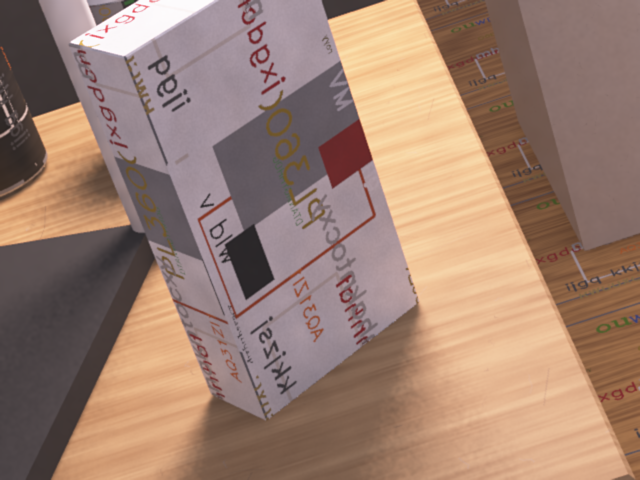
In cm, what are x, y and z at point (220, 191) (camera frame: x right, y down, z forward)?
(-4.0, -2.0, 72.6)

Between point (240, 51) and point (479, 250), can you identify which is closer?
point (240, 51)

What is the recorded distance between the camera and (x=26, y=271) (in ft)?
3.012

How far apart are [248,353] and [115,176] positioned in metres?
0.183

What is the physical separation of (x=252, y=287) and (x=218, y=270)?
0.020 meters

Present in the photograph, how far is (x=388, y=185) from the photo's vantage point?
3.002 ft

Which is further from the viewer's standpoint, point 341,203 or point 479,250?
point 479,250

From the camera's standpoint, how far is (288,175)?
74.7 cm

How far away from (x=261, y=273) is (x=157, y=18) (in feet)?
0.384

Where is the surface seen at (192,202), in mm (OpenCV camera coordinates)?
(-51, -15, 718)

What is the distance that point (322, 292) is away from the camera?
2.537 ft

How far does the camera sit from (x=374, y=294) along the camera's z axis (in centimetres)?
79.3

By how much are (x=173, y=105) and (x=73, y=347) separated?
0.594ft

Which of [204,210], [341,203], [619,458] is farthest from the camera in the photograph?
[341,203]

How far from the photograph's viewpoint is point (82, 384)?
2.695 feet

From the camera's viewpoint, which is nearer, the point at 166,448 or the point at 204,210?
the point at 204,210

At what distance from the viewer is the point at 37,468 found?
30.28 inches

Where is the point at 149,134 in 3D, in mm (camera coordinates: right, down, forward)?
(-67, -41, 702)

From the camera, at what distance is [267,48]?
0.725m

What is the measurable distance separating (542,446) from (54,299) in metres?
0.290

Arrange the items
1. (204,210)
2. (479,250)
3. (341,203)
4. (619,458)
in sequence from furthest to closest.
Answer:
(479,250)
(341,203)
(204,210)
(619,458)

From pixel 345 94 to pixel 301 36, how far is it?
36mm

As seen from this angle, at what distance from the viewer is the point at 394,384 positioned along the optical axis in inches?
30.09
